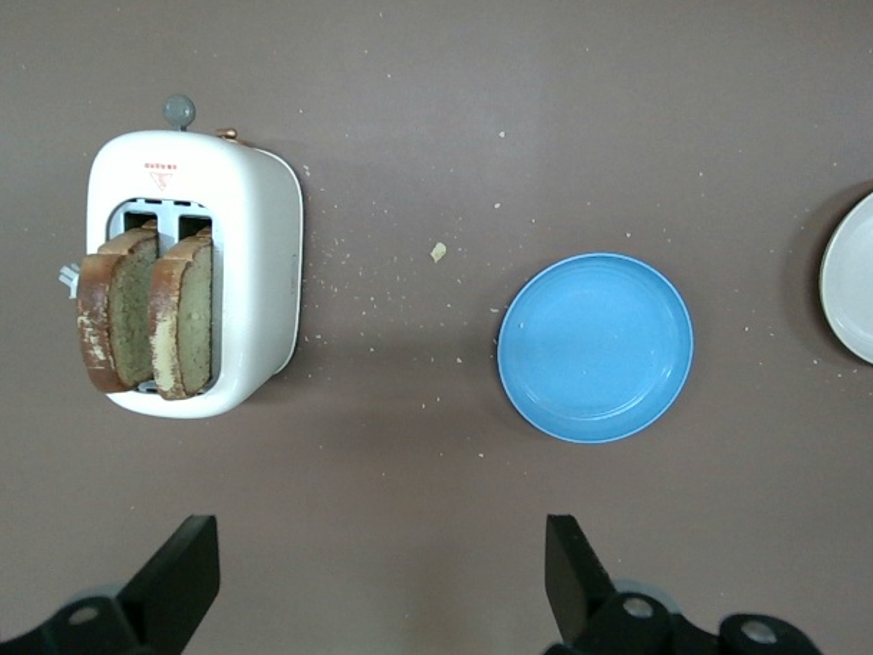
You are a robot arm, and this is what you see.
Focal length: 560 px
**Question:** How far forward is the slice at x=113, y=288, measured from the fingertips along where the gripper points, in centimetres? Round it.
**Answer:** Roughly 20 centimetres ahead of the tips.

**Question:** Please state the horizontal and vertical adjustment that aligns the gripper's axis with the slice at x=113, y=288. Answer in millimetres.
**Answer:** It's 188 millimetres left and 63 millimetres up.

